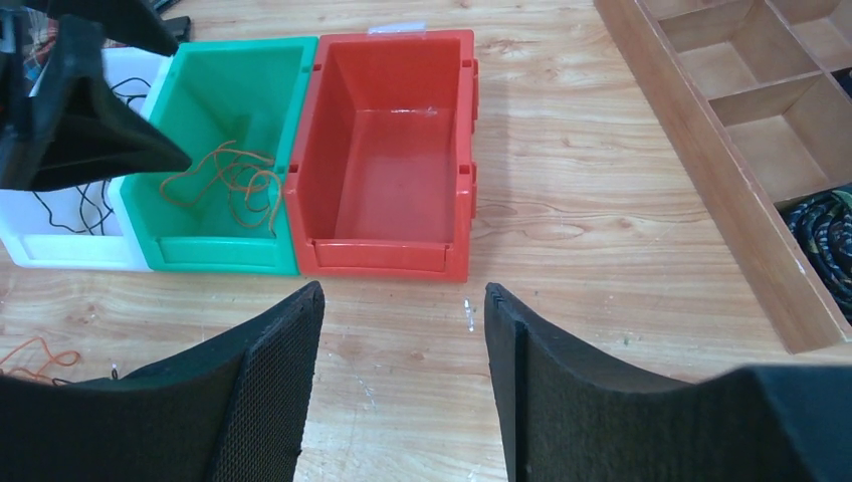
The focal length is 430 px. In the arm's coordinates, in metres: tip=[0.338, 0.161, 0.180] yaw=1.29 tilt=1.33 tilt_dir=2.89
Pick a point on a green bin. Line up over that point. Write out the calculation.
Green bin: pixel (235, 84)
Spot straight below the gripper: (446, 373)
Gap right in the picture ≈ -0.174 m
Gap up in the picture ≈ 0.238 m
Picture right, in the arm's axes = (cos(yaw), sin(yaw)) = (cos(1.29), sin(1.29)) = (0.277, 0.961)
Picture up, in the arm's axes = (-sin(yaw), cos(yaw)) = (-0.961, 0.277)
Move = gap right × picture right + gap up × picture up = -0.174 × (0.277, 0.961) + 0.238 × (-0.961, 0.277) = (-0.277, -0.101) m
Target = tip + move = (0.338, 0.161) + (-0.277, -0.101) = (0.061, 0.060) m
Distance to move = √((-0.277)² + (-0.101)²) = 0.295 m
Lined up before the move (within 0.02 m)? 0.295 ≥ 0.02, so no
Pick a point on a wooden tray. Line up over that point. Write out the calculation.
Wooden tray: pixel (734, 60)
Spot straight below the gripper: (446, 373)
Gap right in the picture ≈ 0.255 m
Gap up in the picture ≈ 0.249 m
Picture right, in the arm's axes = (cos(yaw), sin(yaw)) = (cos(1.29), sin(1.29)) = (0.277, 0.961)
Picture up, in the arm's axes = (-sin(yaw), cos(yaw)) = (-0.961, 0.277)
Move = gap right × picture right + gap up × picture up = 0.255 × (0.277, 0.961) + 0.249 × (-0.961, 0.277) = (-0.169, 0.314) m
Target = tip + move = (0.338, 0.161) + (-0.169, 0.314) = (0.169, 0.475) m
Distance to move = √((-0.169)² + 0.314²) = 0.357 m
Lined up before the move (within 0.02 m)? 0.357 ≥ 0.02, so no
